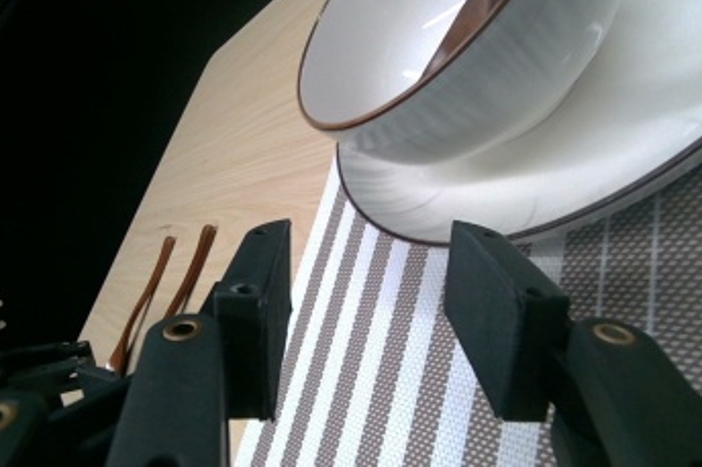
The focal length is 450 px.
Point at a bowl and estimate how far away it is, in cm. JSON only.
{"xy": [474, 62], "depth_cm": 10.7}
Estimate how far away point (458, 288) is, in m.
0.09
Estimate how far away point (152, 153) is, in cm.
126.1
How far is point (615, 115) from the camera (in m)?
0.14
